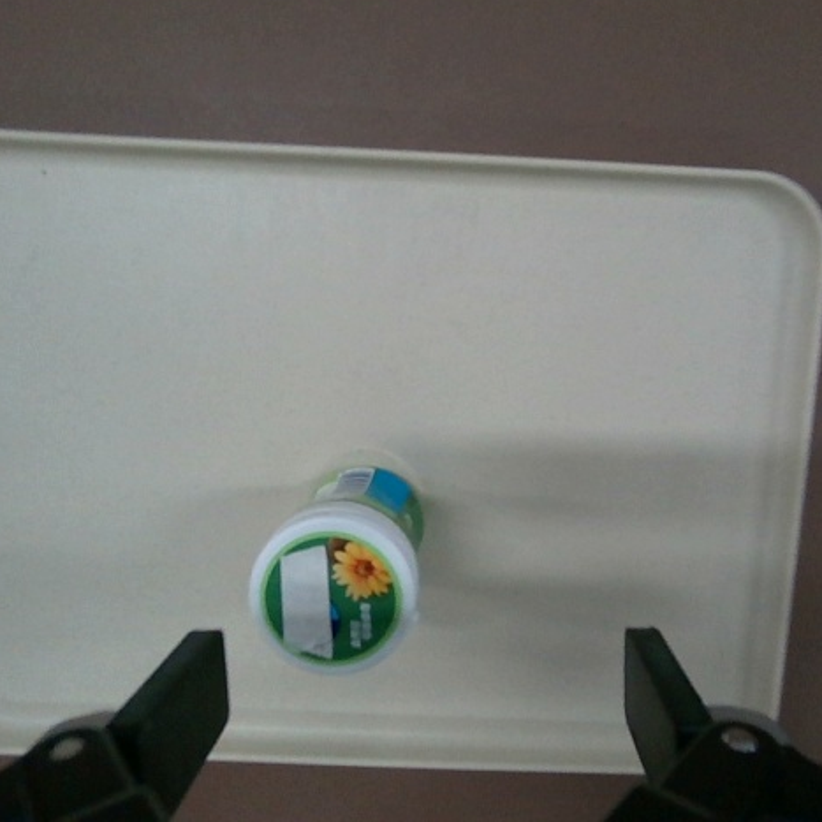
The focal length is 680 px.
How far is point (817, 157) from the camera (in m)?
0.286
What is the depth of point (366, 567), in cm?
20.8
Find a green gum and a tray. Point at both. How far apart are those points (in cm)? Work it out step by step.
Green gum: pixel (337, 585), depth ≈ 20.8 cm
Tray: pixel (604, 330), depth ≈ 29.1 cm
Gap in the image plane ≈ 13.1 cm
Depth gap = 29.1 - 20.8 = 8.3 cm
Straight-line distance = √(gap in the image plane² + depth gap²) = √(13.1² + 8.3²) = 15.5 cm
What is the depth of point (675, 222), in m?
0.286
